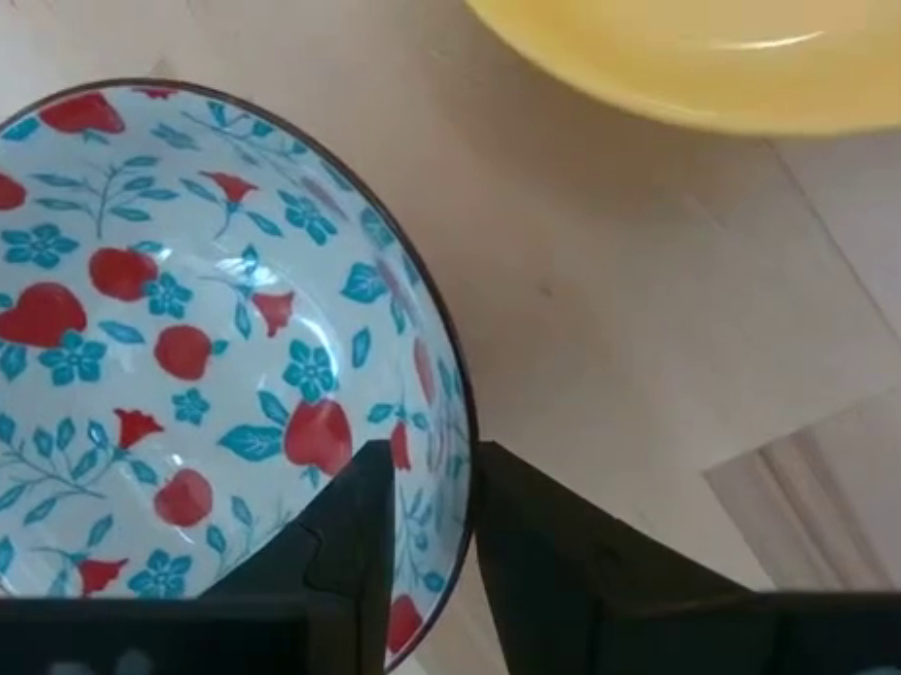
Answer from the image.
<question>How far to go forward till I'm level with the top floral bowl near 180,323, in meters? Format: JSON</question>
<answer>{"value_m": 0.050}</answer>
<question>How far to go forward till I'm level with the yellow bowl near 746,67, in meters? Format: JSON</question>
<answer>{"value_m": 0.026}</answer>
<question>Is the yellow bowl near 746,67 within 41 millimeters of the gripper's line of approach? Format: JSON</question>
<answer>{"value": false}</answer>
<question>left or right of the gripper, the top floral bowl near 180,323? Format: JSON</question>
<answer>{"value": "left"}</answer>
